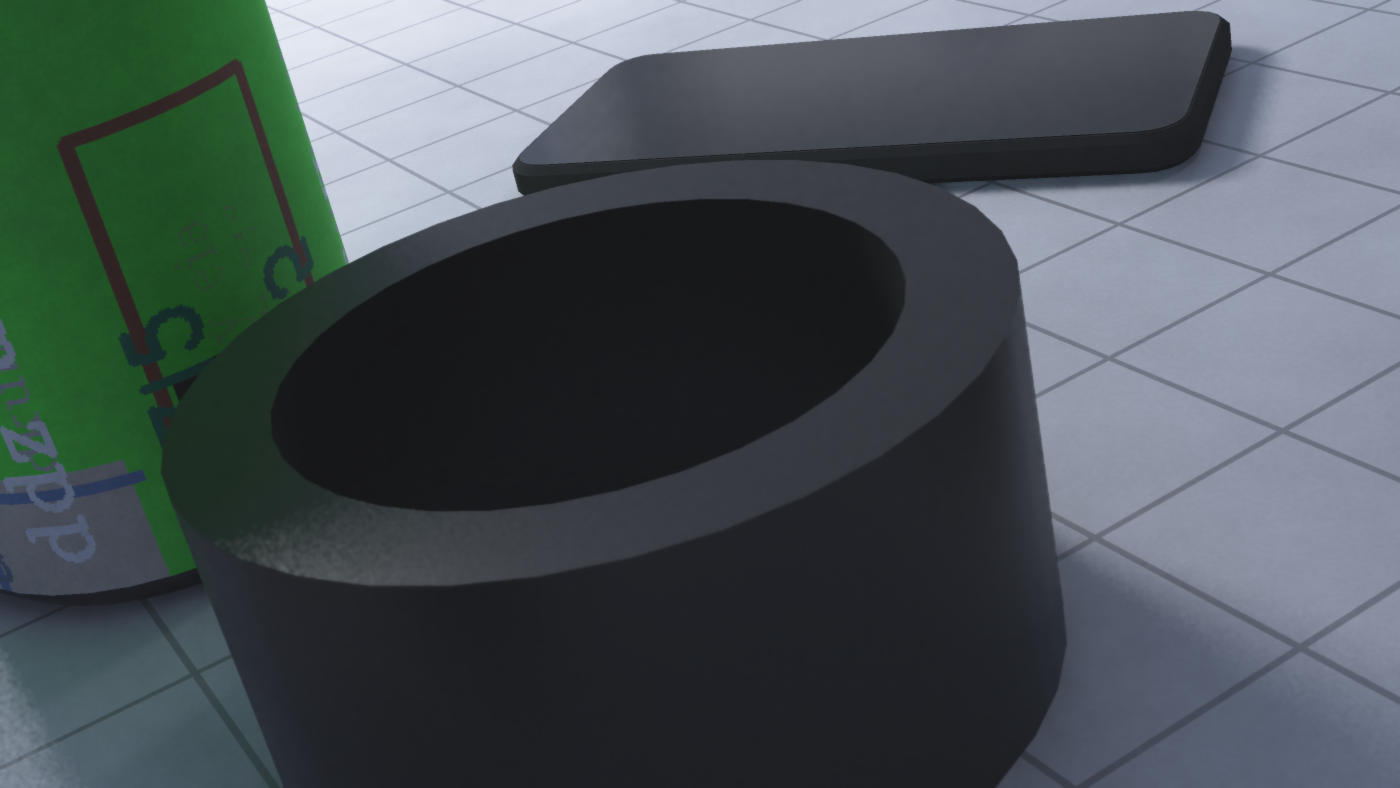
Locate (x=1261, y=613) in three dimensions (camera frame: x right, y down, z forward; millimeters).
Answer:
(68, 27, 223)

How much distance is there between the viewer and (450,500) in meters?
0.257

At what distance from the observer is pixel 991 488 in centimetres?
19.5

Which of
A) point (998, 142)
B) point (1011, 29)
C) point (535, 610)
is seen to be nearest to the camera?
point (535, 610)

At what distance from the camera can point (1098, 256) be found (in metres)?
0.317

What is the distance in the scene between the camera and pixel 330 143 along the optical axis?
0.460 m

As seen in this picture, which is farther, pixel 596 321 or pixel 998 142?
pixel 998 142

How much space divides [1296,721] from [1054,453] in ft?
0.221

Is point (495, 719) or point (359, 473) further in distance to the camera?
point (359, 473)

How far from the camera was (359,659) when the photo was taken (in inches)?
7.24

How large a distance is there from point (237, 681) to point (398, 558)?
8.6 centimetres

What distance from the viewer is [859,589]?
183mm

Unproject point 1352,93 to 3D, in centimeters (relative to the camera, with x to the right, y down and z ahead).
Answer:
(12.6, -5.8, 35.7)

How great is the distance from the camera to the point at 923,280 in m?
0.211

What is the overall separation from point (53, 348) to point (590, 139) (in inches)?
6.45

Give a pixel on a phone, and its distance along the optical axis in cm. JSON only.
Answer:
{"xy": [907, 103], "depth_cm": 37.8}

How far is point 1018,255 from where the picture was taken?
0.324m

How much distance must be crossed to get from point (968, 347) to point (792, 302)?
0.184 feet
